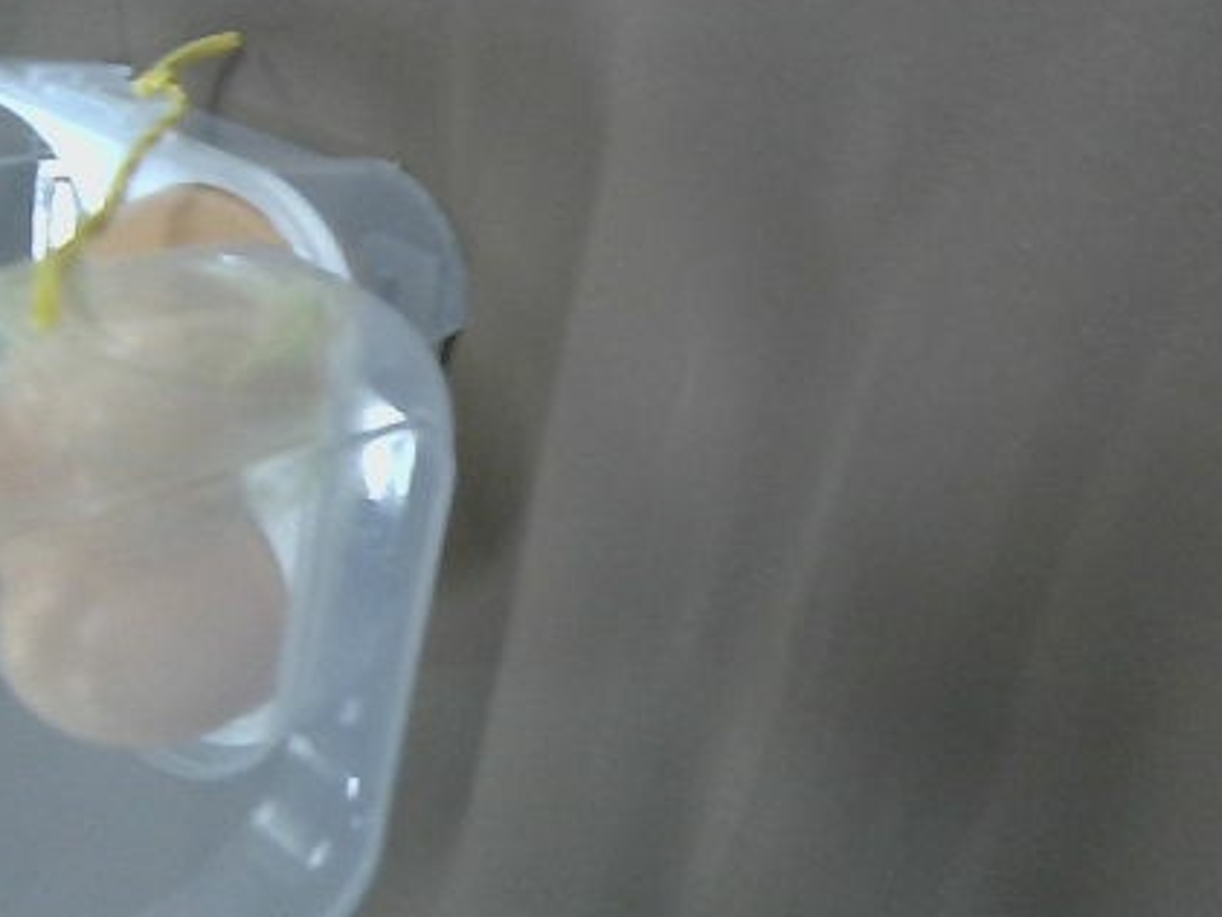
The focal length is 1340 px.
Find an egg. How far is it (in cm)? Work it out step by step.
Position in the image: (137, 625)
Opposite edges: (2, 656), (284, 605)
Span in the image = sqrt((284 - 2)**2 + (656 - 605)**2) = 287 px
Actual span ~ 4.1 cm
Distance = focal length * actual span / span in the image = 1340 * 4.1 / 287 = 19.1 cm
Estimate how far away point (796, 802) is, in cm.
21.7
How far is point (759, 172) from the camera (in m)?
0.19
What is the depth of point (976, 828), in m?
0.20
